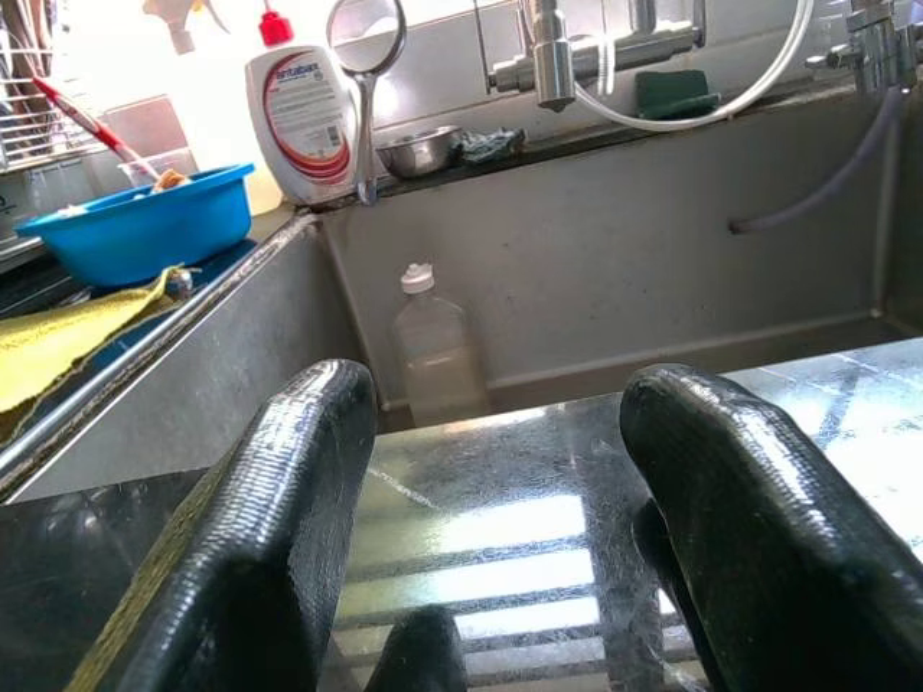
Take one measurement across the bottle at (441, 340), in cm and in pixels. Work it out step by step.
Actual size ≈ 6.6 cm
Endpoints: (399, 349), (471, 334)
Size in the image = √((471 − 399)² + (349 − 334)²) = 74 px
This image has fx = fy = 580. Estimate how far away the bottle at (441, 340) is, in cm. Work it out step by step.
Distance from the camera = focal length × actual size ÷ size in the image = 580 × 6.6 ÷ 74 = 51.7 cm
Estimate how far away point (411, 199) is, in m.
0.531
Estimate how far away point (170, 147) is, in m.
0.548
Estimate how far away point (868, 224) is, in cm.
52.7
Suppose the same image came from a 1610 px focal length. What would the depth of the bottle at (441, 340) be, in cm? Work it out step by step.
Distance from the camera = focal length × actual size ÷ size in the image = 1610 × 6.6 ÷ 74 = 143.6 cm
